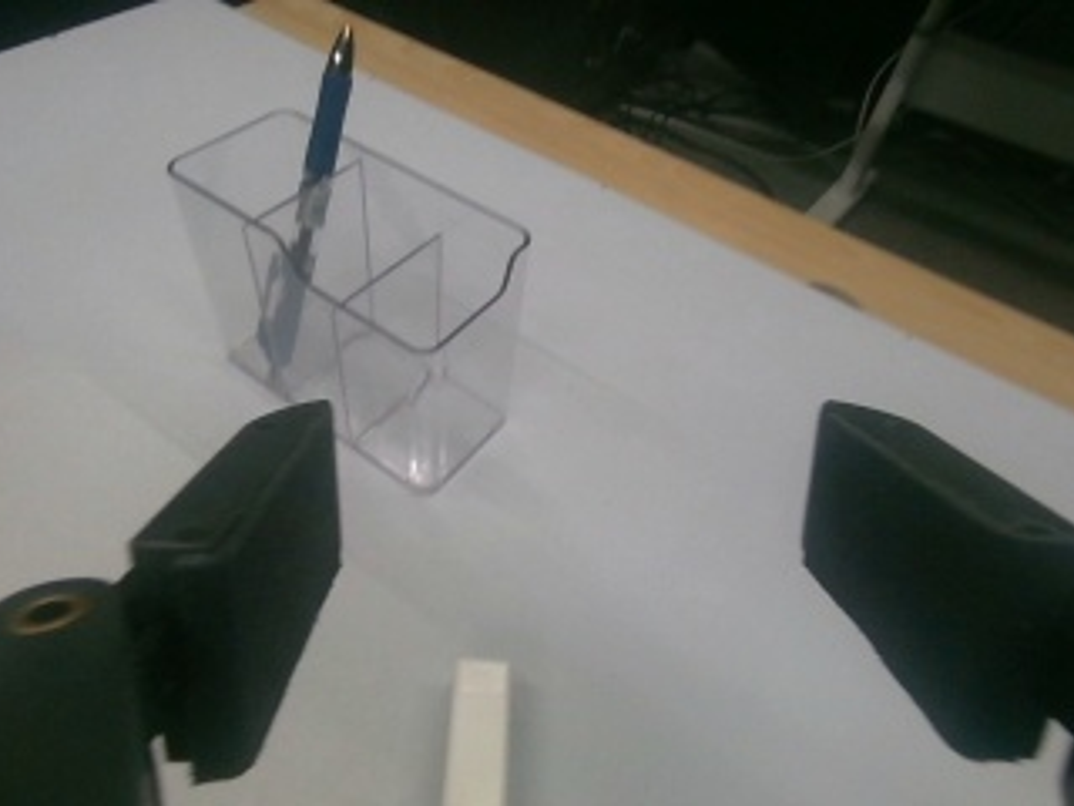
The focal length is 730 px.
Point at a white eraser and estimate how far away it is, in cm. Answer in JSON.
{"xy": [478, 690], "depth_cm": 23.4}
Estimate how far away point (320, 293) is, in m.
0.25
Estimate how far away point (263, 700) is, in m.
0.07
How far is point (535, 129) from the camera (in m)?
0.54
